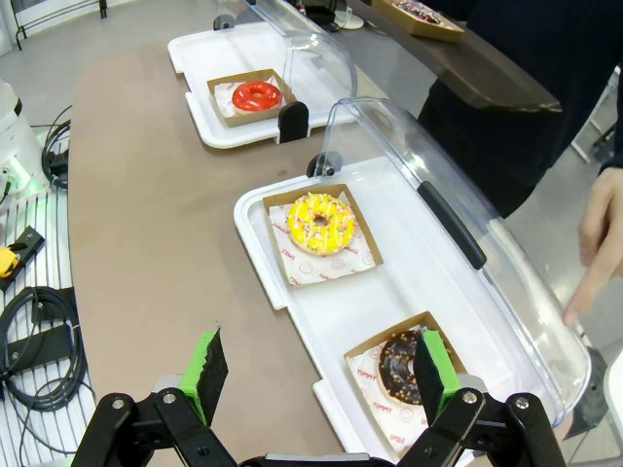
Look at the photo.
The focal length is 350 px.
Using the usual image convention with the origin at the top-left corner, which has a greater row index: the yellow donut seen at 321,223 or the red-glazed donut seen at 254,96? the yellow donut
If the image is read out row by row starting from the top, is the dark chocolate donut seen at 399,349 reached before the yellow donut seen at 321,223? no
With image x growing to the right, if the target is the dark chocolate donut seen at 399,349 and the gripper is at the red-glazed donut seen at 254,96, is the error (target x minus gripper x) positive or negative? positive
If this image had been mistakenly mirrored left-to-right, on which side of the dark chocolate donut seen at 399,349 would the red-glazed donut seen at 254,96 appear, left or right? right
